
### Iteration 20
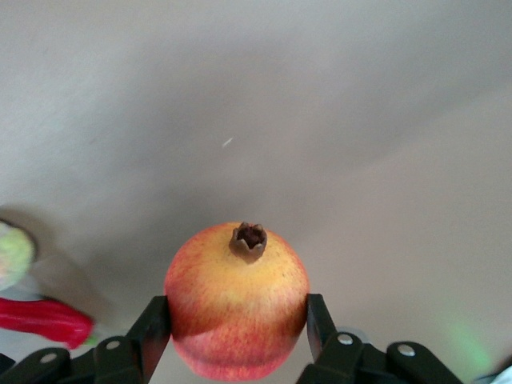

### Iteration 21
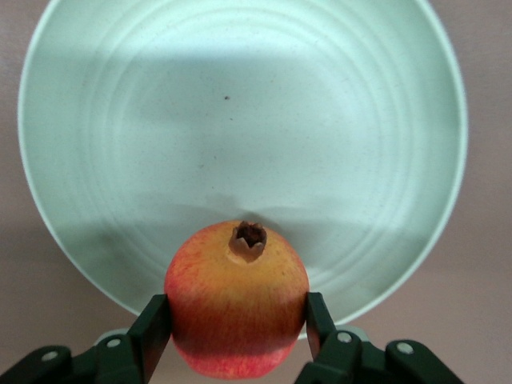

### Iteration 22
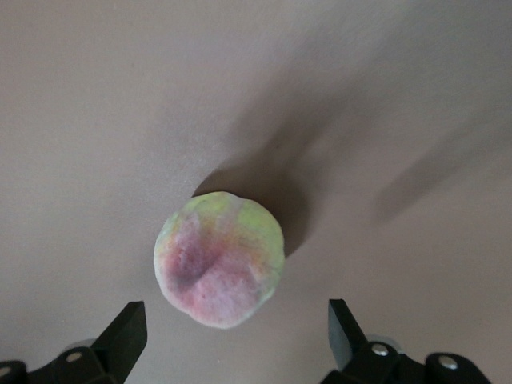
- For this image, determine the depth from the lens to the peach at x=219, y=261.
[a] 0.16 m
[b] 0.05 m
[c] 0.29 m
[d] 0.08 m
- a
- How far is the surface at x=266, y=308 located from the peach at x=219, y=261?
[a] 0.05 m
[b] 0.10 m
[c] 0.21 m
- b
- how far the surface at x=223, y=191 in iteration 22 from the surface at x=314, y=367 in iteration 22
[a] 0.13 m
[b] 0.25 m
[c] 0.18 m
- c
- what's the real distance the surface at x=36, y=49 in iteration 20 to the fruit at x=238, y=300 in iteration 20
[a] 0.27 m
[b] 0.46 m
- a
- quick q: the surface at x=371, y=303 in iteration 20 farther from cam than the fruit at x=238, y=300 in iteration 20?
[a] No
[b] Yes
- b
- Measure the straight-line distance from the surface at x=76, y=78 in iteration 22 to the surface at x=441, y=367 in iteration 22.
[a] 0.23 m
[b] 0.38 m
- a
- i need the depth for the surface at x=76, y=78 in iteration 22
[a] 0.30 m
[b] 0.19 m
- b
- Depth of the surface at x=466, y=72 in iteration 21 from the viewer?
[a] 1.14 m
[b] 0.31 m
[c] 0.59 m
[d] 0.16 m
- d
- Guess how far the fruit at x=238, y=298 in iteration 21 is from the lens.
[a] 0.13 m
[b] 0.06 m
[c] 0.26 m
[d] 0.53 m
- a
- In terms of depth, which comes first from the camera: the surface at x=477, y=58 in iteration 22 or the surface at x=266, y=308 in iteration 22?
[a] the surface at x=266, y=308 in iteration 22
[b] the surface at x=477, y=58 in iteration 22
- b
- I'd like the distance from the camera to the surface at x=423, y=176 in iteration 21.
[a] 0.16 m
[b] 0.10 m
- a
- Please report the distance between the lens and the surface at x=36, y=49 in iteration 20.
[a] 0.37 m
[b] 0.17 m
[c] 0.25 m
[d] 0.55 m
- c
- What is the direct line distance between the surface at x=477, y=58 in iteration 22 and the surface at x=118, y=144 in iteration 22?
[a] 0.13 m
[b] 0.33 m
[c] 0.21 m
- c
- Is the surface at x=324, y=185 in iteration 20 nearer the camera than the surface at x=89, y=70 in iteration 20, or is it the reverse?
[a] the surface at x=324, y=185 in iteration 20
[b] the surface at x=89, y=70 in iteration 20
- b
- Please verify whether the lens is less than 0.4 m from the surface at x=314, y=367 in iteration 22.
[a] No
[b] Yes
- b
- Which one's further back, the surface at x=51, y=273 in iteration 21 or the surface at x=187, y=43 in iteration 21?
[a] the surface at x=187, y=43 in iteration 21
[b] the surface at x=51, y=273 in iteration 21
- b
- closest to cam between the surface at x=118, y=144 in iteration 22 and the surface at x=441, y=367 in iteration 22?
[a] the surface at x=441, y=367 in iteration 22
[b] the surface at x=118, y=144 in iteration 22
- a
